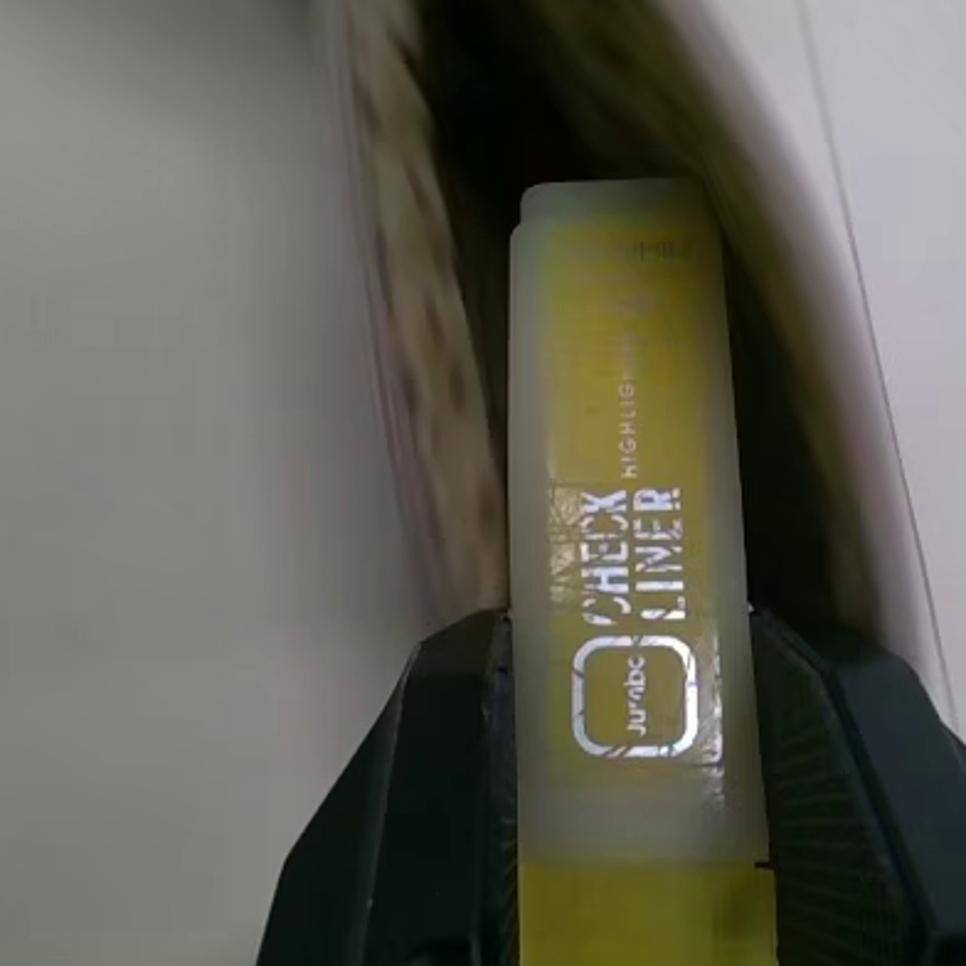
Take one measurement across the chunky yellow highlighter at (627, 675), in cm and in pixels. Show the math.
Physical span ≈ 2.2 cm
Edge pixels: (516, 678), (750, 673)
Span in the image = √((750 − 516)² + (678 − 673)²) = 234 px
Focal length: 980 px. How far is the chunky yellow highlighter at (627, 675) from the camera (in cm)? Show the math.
Depth = focal length × physical span / span in the image = 980 × 2.2 / 234 = 9.2 cm
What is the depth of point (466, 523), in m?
0.11
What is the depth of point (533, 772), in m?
0.09
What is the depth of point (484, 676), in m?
0.08
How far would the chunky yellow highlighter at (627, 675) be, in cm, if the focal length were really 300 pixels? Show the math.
Depth = focal length × physical span / span in the image = 300 × 2.2 / 234 = 2.8 cm
